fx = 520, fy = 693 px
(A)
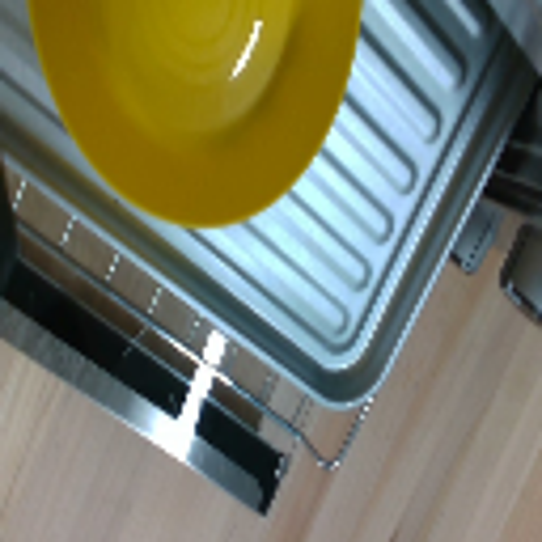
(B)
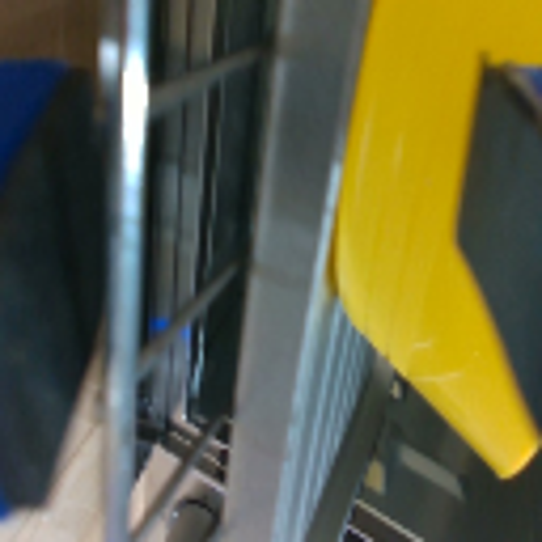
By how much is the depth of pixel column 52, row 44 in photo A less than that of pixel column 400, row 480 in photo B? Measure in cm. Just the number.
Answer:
7.4
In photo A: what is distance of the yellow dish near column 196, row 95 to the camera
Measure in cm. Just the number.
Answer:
22.9
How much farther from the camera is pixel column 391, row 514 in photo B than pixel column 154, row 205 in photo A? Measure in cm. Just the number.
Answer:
5.0
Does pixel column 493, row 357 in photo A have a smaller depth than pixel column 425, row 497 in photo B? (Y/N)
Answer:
N
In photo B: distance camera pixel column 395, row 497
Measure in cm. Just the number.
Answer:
25.5
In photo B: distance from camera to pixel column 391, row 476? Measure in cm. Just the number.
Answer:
26.0
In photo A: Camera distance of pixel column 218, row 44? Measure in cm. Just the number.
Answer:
22.8
